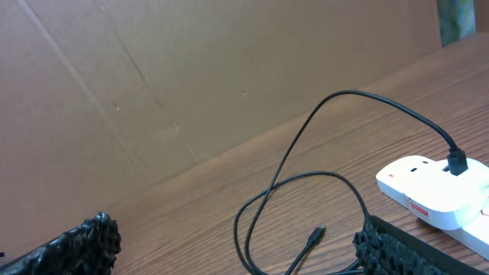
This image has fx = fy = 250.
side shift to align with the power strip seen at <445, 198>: Right: 18.1 centimetres
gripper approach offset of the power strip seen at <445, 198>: 10.6 centimetres
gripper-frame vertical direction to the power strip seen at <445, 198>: Down
